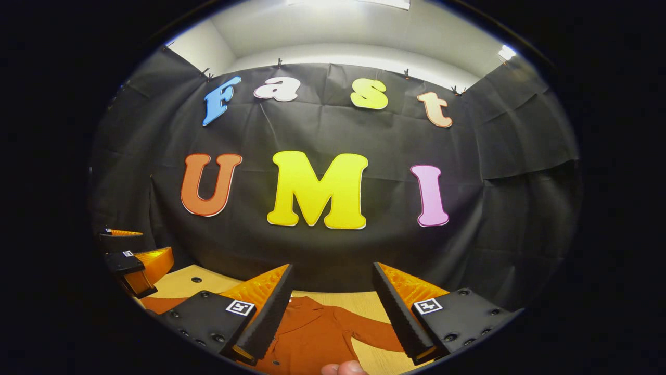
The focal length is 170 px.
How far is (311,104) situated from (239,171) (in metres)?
0.471

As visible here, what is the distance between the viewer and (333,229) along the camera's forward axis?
0.582m

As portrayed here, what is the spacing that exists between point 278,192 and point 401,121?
27.28 inches

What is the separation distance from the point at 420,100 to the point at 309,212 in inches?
36.92

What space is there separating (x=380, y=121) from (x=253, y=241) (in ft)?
2.646

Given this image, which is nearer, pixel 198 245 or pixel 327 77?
pixel 198 245

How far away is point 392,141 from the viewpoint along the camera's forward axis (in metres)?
0.686

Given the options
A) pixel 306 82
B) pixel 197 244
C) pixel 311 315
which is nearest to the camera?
pixel 311 315

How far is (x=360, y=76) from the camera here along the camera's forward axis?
74.2cm

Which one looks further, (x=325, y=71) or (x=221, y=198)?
(x=325, y=71)

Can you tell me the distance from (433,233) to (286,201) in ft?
2.075

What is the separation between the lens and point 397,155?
67.0 centimetres

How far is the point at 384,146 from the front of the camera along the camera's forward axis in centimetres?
67.3

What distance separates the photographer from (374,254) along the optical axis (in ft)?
1.956

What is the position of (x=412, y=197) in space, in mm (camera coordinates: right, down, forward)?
(325, 26, 633)

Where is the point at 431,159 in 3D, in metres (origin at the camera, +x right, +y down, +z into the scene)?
(0.463, -0.175, 0.681)

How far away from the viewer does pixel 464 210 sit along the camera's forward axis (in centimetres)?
64.2

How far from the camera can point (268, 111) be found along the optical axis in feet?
2.053

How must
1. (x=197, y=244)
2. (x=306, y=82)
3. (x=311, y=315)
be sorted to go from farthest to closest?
(x=306, y=82), (x=197, y=244), (x=311, y=315)

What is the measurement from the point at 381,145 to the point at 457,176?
0.443m

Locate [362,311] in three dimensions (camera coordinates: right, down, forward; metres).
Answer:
(0.106, 0.507, 0.466)

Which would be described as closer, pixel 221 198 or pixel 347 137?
pixel 221 198

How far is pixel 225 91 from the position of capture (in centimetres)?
60.6
